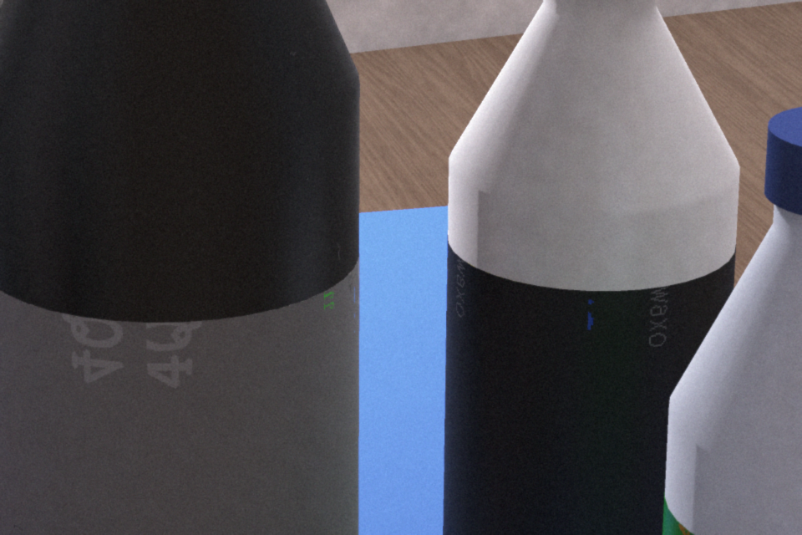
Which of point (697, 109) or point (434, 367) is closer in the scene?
point (697, 109)

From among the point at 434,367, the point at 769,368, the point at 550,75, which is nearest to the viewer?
the point at 769,368

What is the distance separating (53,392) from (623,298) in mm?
157

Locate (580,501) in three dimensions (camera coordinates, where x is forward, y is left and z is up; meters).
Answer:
(0.665, -0.042, -0.055)

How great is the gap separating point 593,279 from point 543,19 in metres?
0.061

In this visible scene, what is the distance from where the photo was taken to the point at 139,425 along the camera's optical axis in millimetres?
541

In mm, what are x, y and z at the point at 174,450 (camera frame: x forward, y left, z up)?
(543, 43, -35)

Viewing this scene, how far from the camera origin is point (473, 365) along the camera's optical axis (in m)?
0.669

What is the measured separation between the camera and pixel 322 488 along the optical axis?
0.563 m

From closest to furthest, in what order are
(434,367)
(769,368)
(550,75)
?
(769,368)
(550,75)
(434,367)

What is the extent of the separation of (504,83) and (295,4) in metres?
0.130

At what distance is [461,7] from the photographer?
3912 mm

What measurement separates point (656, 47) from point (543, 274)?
0.058 metres

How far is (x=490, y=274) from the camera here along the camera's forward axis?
65.6 centimetres

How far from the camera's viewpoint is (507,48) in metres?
3.892

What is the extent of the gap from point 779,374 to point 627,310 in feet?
0.423

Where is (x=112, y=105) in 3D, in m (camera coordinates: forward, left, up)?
(0.522, 0.053, 0.030)

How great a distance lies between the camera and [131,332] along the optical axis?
1.754ft

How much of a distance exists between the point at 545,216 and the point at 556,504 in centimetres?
7.1

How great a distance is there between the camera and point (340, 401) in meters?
0.563

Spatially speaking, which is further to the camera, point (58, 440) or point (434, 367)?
point (434, 367)

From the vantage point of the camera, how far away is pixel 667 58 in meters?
0.652

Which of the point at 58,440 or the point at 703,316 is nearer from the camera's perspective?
the point at 58,440
